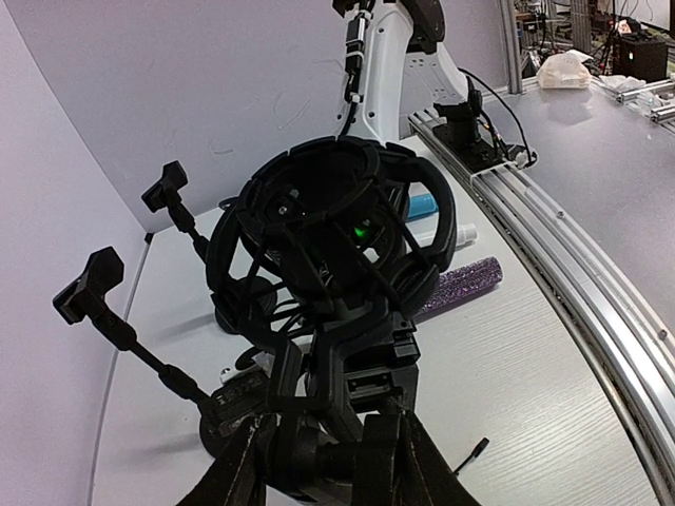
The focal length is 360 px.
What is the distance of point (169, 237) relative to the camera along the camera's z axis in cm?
82.2

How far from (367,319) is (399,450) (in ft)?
0.124

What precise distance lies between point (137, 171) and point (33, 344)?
1.633 ft

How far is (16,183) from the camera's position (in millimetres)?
472

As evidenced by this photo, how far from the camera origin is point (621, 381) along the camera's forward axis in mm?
286

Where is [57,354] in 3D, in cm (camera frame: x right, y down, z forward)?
(-45.4, 18.2, 46.8)

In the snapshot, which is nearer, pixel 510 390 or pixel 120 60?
pixel 510 390

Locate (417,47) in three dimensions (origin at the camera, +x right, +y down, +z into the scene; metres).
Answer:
(0.109, -0.241, 0.381)

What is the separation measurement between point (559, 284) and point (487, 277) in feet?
0.337

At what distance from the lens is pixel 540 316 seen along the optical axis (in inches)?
15.27

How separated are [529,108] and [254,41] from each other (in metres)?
0.649

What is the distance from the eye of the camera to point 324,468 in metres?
0.071

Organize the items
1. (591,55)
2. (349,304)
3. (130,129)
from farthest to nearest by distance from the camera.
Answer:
(591,55), (130,129), (349,304)

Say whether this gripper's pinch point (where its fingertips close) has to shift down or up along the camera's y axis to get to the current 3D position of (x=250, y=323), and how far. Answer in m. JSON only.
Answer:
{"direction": "up", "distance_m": 0.029}

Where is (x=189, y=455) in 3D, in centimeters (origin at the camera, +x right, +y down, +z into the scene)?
(-18.3, 27.8, 39.7)

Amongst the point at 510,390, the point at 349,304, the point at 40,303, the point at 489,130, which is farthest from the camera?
the point at 489,130

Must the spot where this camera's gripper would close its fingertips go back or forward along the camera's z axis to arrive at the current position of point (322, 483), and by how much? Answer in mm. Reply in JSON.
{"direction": "back", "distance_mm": 23}

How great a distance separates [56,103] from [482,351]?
37.71 inches

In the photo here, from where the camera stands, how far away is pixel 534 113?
70.3 cm

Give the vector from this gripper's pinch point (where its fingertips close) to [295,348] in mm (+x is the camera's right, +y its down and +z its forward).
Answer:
(-9, -24, 5)

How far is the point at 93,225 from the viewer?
677 millimetres

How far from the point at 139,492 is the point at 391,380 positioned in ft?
1.388

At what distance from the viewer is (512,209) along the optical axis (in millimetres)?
519

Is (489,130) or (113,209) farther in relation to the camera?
(113,209)

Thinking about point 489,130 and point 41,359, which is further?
point 489,130

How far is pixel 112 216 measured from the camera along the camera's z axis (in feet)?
2.489

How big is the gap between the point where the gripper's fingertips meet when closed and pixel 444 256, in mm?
63
